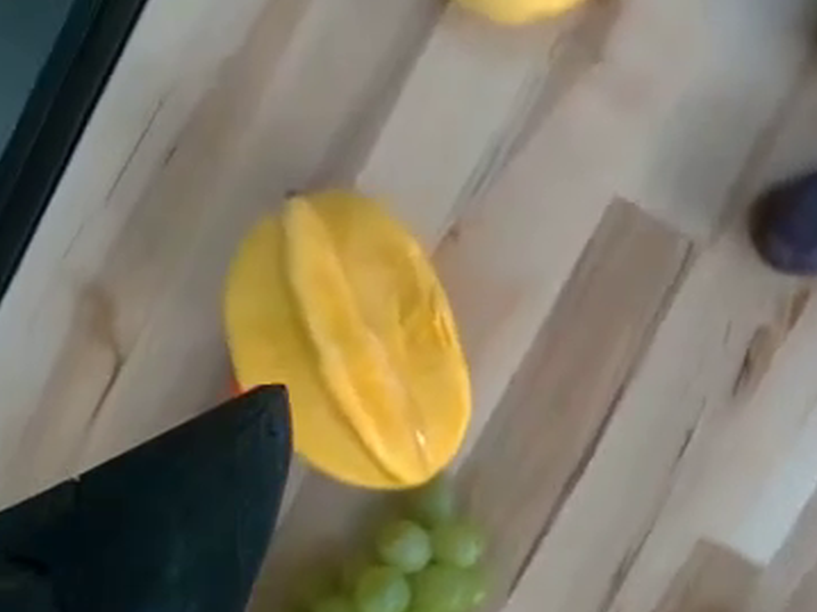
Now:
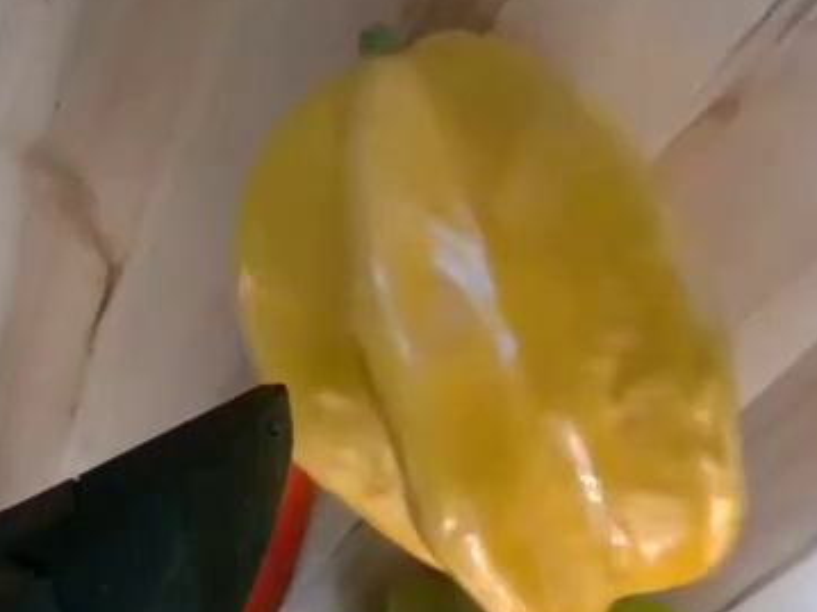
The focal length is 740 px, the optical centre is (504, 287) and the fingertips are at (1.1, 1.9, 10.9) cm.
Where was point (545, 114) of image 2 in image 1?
[372, 222]
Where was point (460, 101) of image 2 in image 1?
[336, 216]
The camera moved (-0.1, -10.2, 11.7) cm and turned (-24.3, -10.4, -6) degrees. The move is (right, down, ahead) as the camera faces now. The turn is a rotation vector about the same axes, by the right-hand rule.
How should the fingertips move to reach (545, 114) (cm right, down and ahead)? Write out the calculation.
Match in image 1: (372, 222)
Lens distortion: small
Without the rotation = (372, 222) rotated by (24.3, 10.4, 6) degrees = (527, -133)
Parallax in y = -133 − 114 = -247 px
Pixels from centre = -133 − 287 = -420 px
Depth = (focal length × move down − pixels from centre × move ahead) ÷ parallax = (740 × (-10.2) − (-420) × 11.7) ÷ (-247) = (-7548 − (-4914)) ÷ (-247) = -2634 ÷ (-247) = 10.7 cm
Right of the camera = (x − centre x) × depth ÷ focal length = (545 − 504) × 10.7 ÷ 740 = 0.6 cm
Down from the camera = (y − centre y) × depth ÷ focal length = (114 − 287) × 10.7 ÷ 740 = -2.5 cm
Offset = (right, down, depth) − fingertips = (0.6, -2.5, 10.7) − (1.1, 1.9, 10.9) = (-0.5, -4.4, -0.2) cm
Would the fingertips close on that exact spot? no
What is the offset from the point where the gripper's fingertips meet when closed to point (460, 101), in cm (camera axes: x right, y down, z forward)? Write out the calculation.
Match in image 1: (336, 216)
Lens distortion: small
Without the rotation = (336, 216) rotated by (24.3, 10.4, 6) degrees = (488, -143)
Parallax in y = -143 − 101 = -244 px
Pixels from centre = -143 − 287 = -430 px
Depth = (focal length × move down − pixels from centre × move ahead) ÷ parallax = (740 × (-10.2) − (-430) × 11.7) ÷ (-244) = (-7548 − (-5031)) ÷ (-244) = -2517 ÷ (-244) = 10.3 cm
Right of the camera = (x − centre x) × depth ÷ focal length = (460 − 504) × 10.3 ÷ 740 = -0.6 cm
Down from the camera = (y − centre y) × depth ÷ focal length = (101 − 287) × 10.3 ÷ 740 = -2.6 cm
Offset = (right, down, depth) − fingertips = (-0.6, -2.6, 10.3) − (1.1, 1.9, 10.9) = (-1.7, -4.5, -0.6) cm
Would the fingertips close on that exact spot? no
